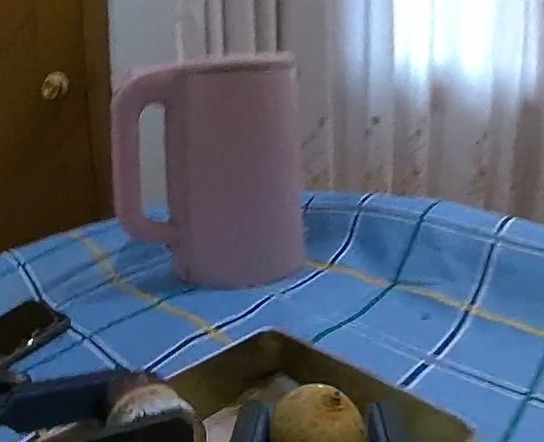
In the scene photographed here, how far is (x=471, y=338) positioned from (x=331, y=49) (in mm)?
843

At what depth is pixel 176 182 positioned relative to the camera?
0.45 m

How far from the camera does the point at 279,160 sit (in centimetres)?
44.4

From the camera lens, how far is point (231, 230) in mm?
448

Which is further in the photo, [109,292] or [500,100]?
[500,100]

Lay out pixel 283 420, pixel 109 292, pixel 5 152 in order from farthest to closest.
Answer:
pixel 5 152 → pixel 109 292 → pixel 283 420

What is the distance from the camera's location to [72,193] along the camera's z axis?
1081 mm

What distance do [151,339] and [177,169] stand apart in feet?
0.53

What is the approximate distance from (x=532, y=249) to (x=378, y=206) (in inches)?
6.79

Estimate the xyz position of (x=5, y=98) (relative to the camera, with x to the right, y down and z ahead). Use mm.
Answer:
(-602, -294, 951)

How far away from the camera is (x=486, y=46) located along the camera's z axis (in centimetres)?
114.9

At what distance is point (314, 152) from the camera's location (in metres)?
1.11

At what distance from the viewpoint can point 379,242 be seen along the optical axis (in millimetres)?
477

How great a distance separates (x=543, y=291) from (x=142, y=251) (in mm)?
404

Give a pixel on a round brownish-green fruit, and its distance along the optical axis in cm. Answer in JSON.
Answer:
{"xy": [318, 436], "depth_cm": 10.1}

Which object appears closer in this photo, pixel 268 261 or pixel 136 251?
pixel 268 261

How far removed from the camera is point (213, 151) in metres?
0.43

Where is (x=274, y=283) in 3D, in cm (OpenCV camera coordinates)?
(0.2, 6.0, 46.2)
